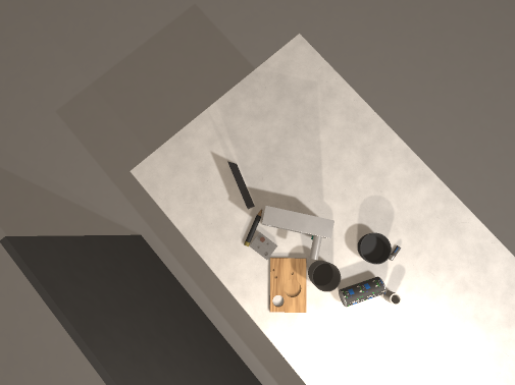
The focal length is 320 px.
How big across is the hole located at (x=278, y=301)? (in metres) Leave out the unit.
0.04
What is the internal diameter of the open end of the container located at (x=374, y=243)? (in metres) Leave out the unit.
0.09
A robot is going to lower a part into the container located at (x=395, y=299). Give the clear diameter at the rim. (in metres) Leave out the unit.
0.03
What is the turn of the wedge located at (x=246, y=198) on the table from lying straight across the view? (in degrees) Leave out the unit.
67
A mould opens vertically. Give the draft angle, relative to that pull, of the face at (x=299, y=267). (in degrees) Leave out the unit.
90
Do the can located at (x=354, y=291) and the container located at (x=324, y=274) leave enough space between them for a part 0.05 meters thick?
nope
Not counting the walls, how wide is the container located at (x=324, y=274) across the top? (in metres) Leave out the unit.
0.08
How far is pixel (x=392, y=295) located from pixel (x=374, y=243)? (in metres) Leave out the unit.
0.16
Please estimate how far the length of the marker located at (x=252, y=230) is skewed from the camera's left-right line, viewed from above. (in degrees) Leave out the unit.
66
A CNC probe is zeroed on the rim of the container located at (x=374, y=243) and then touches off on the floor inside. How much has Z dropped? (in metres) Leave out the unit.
0.05
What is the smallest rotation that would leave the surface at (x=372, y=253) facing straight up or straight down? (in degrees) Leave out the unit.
1
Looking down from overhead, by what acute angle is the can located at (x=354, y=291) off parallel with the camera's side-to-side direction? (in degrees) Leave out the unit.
18
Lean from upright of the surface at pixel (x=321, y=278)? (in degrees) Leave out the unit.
89
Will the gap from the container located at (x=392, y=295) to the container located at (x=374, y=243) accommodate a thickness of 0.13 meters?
nope
